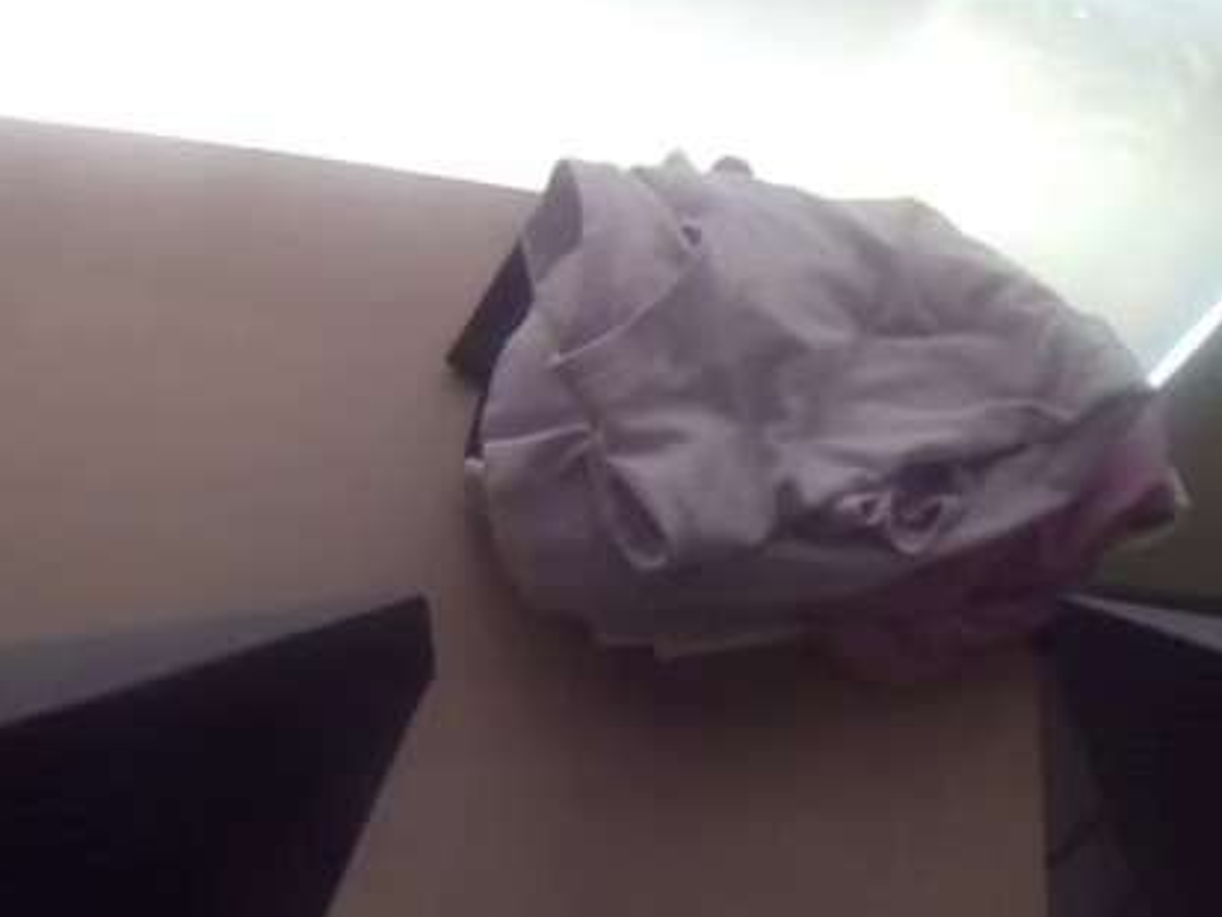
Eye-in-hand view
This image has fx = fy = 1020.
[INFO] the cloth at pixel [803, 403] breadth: 29 centimeters
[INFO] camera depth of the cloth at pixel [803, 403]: 45 centimeters
